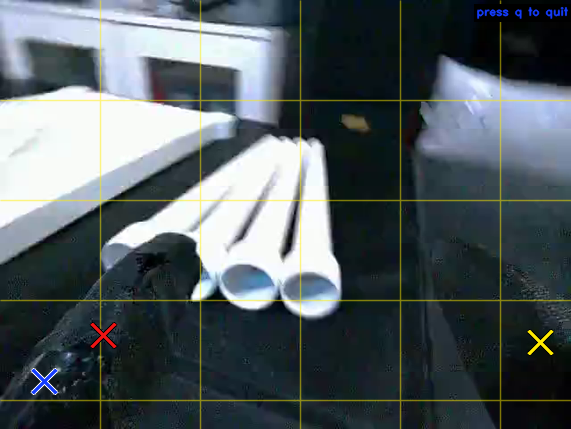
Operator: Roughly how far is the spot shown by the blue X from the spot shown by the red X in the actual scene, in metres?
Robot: 0.011 m
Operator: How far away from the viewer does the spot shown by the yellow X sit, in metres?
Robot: 0.057 m
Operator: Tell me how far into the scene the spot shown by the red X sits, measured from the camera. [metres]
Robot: 0.062 m
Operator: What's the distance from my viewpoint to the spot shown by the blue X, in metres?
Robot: 0.054 m
